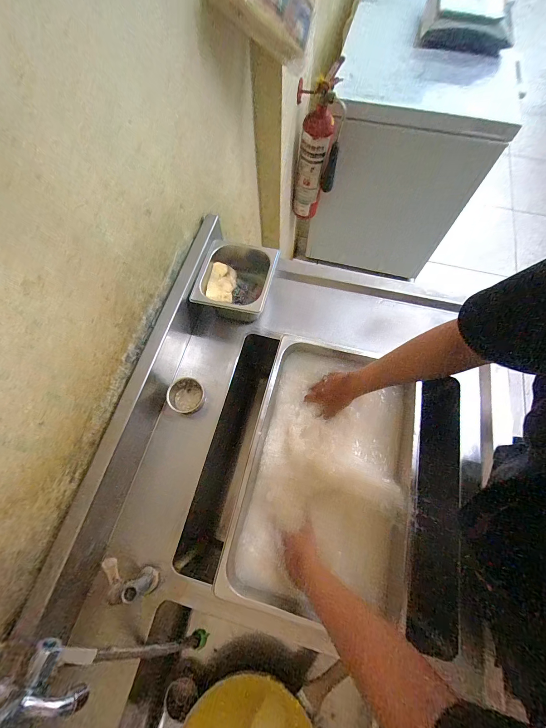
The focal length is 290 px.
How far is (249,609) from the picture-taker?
0.482 metres

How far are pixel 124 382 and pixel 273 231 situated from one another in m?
1.010

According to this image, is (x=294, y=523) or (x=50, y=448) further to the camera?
(x=294, y=523)

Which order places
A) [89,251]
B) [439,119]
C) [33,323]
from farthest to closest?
[439,119] > [89,251] > [33,323]

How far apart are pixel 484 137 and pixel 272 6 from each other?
0.910 metres

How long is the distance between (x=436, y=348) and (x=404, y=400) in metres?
0.189

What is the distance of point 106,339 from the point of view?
468mm

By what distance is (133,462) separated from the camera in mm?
603

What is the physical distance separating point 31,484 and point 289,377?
1.656ft

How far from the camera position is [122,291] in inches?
18.70

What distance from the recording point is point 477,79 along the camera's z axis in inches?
47.62

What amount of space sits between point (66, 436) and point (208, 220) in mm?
568

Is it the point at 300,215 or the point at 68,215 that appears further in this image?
the point at 300,215

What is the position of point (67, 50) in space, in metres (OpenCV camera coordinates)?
(-0.224, -0.343, 0.312)

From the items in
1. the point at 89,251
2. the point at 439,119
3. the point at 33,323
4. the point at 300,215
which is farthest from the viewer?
the point at 300,215

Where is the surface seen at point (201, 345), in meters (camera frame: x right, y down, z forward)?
(-0.171, -0.045, 0.683)

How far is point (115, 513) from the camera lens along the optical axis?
1.817 feet

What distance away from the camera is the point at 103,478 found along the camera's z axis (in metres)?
0.562

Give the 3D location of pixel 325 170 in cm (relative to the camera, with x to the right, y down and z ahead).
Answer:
(21.6, -79.0, 116.6)

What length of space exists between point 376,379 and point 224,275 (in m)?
0.407

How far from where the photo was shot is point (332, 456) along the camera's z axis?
63.1 cm

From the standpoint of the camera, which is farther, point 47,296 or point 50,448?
point 50,448

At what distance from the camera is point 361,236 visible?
161.7 centimetres
